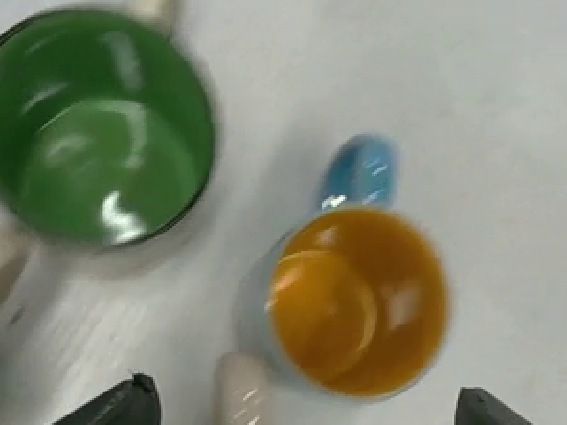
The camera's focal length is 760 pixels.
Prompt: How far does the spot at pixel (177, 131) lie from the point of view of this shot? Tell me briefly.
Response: The depth is 0.409 metres.

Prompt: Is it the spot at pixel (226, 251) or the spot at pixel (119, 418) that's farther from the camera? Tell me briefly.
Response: My answer is the spot at pixel (226, 251).

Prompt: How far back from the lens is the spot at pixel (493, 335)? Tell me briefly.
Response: The camera is 0.443 metres from the spot at pixel (493, 335).

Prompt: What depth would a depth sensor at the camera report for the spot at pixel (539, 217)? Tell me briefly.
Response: 0.464 metres from the camera.

